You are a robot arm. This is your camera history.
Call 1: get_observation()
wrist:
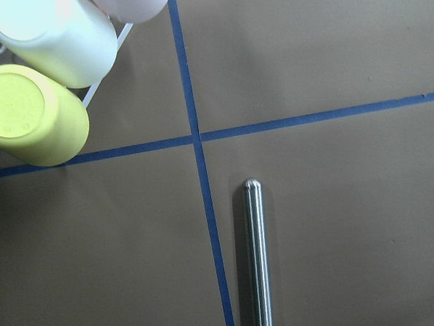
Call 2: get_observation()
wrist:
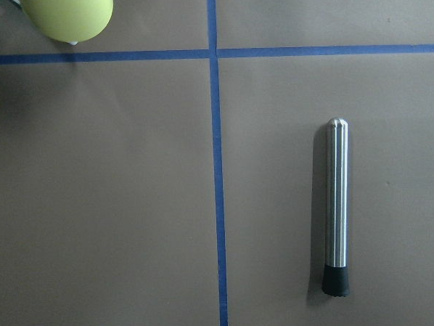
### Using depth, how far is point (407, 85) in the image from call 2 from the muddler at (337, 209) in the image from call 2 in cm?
16.8

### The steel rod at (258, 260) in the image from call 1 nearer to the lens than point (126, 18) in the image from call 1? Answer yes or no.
no

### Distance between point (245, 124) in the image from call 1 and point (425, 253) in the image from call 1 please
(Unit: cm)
26.1

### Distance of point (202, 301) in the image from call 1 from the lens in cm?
39.2

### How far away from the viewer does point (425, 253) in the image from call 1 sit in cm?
39.5

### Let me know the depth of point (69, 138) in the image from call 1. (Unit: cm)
26.7

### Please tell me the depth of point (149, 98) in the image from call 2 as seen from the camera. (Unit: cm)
38.1

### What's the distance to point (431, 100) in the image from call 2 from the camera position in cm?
40.3

